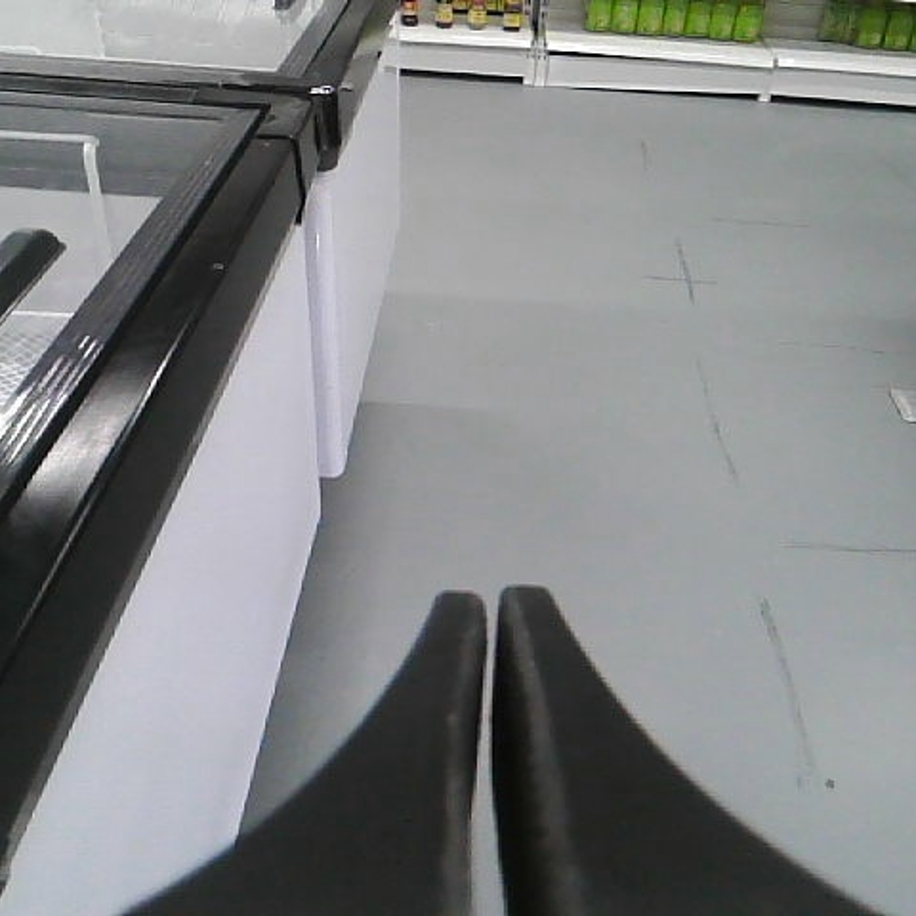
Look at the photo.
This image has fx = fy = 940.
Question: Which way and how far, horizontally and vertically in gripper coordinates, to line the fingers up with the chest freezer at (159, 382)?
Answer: left by 18 cm; down by 10 cm

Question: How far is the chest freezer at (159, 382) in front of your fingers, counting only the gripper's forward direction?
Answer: approximately 38 cm

